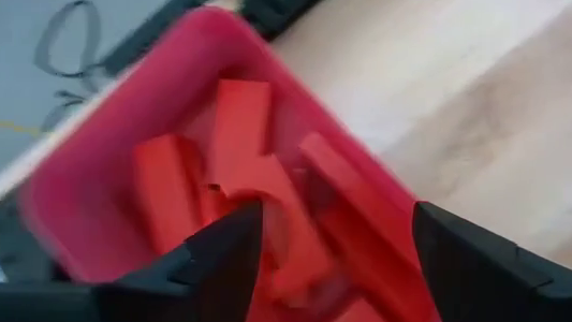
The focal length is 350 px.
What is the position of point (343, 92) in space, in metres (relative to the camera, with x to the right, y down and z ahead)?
(0.035, -0.041, 0.206)

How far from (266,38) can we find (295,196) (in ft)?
0.33

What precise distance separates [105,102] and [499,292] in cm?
16.0

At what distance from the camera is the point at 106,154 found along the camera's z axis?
0.18 metres

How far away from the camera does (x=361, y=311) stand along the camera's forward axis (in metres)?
0.17

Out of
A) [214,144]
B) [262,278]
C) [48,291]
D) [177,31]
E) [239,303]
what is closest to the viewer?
[48,291]

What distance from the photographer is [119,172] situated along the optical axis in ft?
0.67

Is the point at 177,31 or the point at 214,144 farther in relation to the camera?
the point at 214,144

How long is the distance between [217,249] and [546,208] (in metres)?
0.19

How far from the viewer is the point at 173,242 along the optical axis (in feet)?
0.62

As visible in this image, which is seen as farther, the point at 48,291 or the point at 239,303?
the point at 239,303

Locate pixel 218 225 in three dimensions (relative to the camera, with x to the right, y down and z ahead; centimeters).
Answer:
(-1.6, 1.6, 8.5)

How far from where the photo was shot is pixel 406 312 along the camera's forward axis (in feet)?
0.55

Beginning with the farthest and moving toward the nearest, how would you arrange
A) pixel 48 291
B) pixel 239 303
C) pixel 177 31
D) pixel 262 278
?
pixel 262 278 → pixel 177 31 → pixel 239 303 → pixel 48 291

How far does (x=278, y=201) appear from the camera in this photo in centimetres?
17.6

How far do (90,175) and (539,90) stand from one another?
0.816ft

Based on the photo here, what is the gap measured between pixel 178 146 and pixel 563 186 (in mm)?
213

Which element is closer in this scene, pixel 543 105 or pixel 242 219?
pixel 242 219

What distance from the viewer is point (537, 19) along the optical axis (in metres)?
0.19

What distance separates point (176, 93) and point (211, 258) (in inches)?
5.35

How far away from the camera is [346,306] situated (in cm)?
17.7

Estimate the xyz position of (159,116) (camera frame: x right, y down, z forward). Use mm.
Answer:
(-67, -24, 190)

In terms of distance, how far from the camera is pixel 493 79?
191 mm
